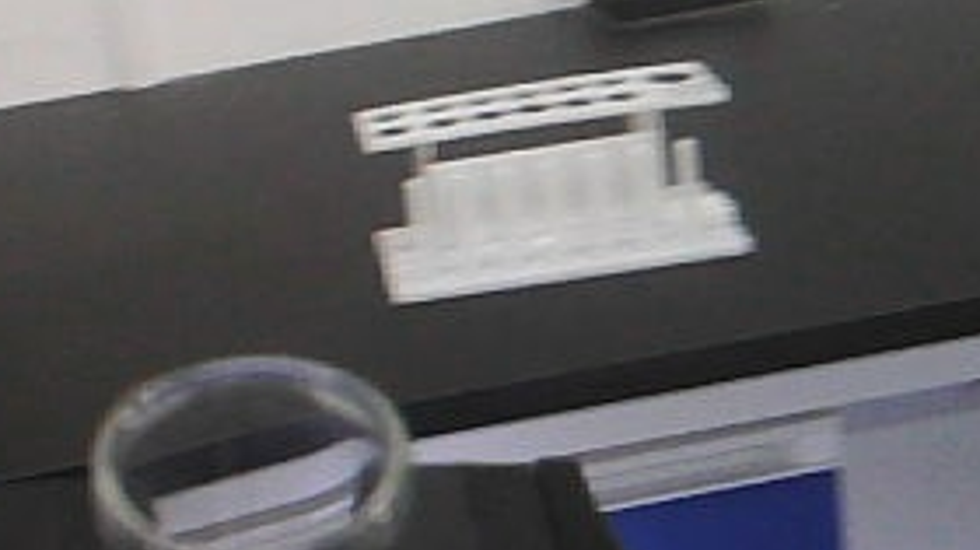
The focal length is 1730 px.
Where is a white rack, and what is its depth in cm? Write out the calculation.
Pixel: (593, 204)
Edges: (538, 83), (567, 277)
Size in pixels = √((567 − 538)² + (277 − 83)²) = 196 px
Actual size ≈ 12.3 cm
Distance = focal length × actual size / size in pixels = 1730 × 12.3 / 196 = 108.6 cm
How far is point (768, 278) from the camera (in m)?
1.006
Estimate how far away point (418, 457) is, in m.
0.928
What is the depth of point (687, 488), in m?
0.993
